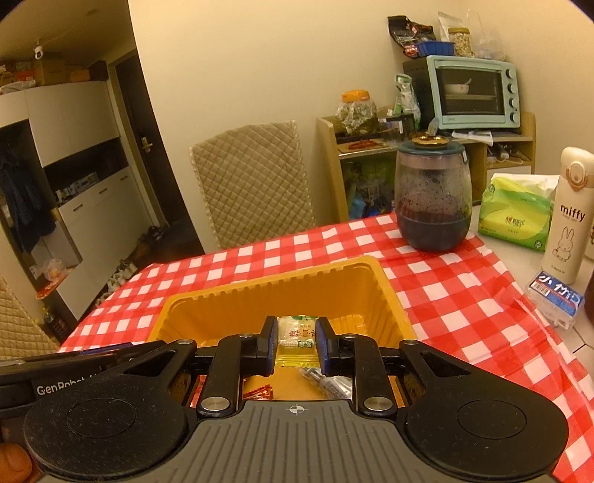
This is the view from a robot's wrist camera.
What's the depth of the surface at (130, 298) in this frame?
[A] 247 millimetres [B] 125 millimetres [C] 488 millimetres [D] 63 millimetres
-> C
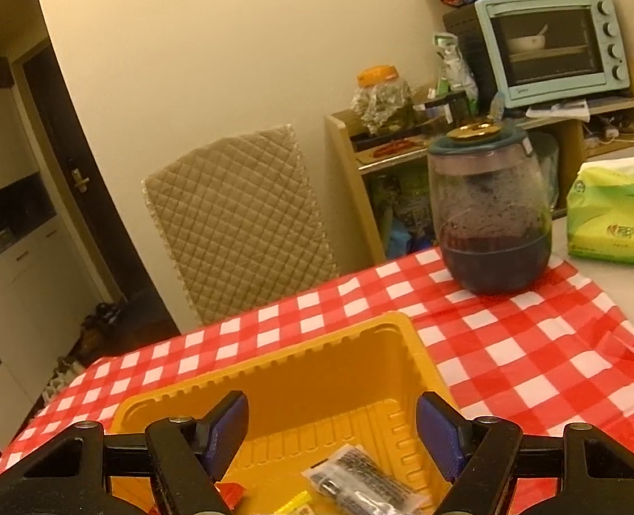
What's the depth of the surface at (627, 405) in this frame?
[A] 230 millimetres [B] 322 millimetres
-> A
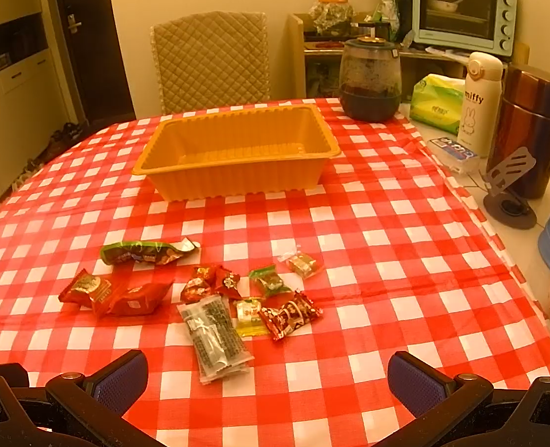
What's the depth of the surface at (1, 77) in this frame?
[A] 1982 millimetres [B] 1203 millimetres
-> A
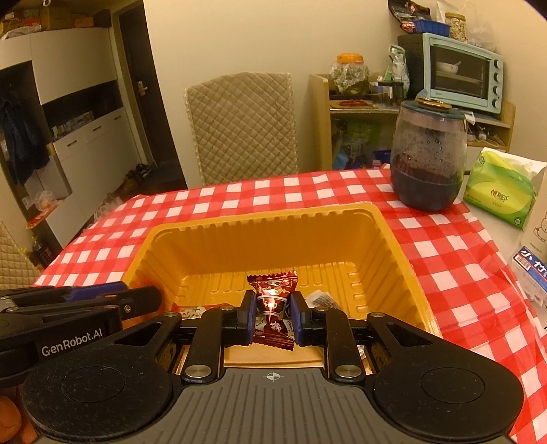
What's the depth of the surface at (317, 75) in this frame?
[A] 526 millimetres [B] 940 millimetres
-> B
